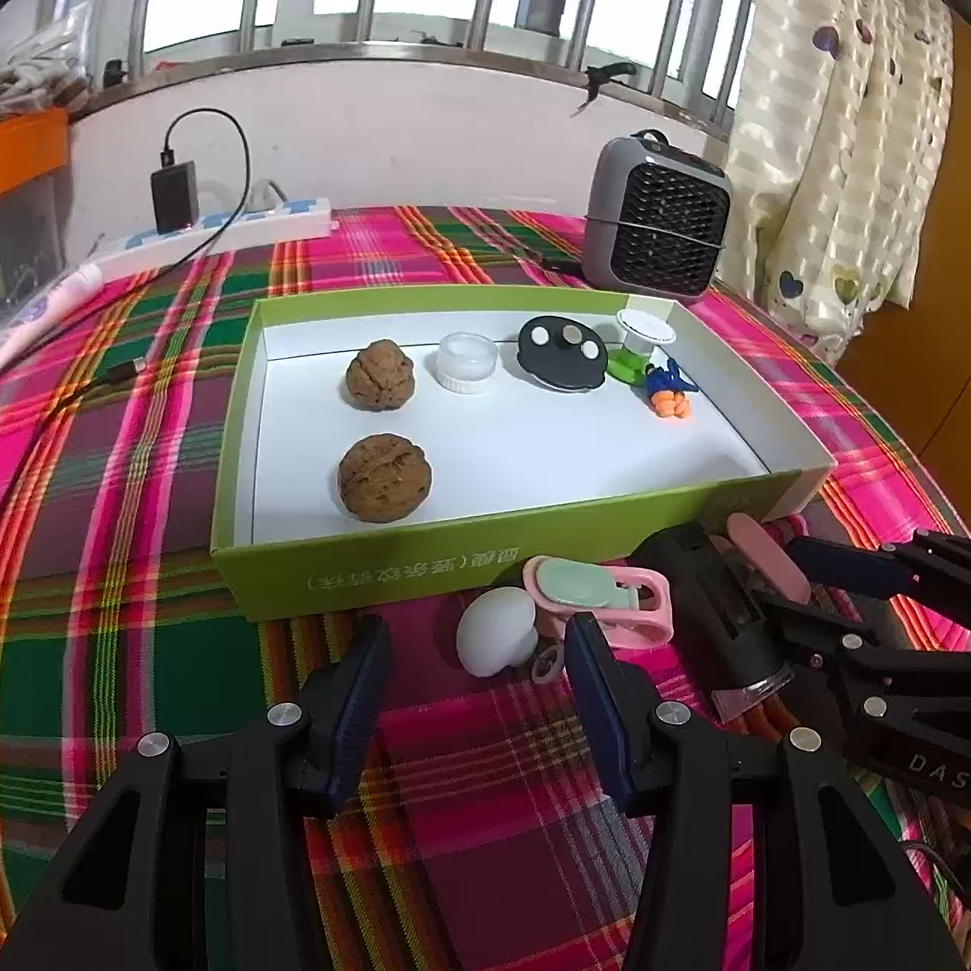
What distance separates the pink clip from the camera?
Close to 121 mm.

Judging by the image, how wide do you think the white knob is?
Roughly 20 mm.

Who's closer to the camera, the orange-and-blue toy or the shallow green box?
The shallow green box, I think.

The black disc — depth?
Its depth is about 212 mm.

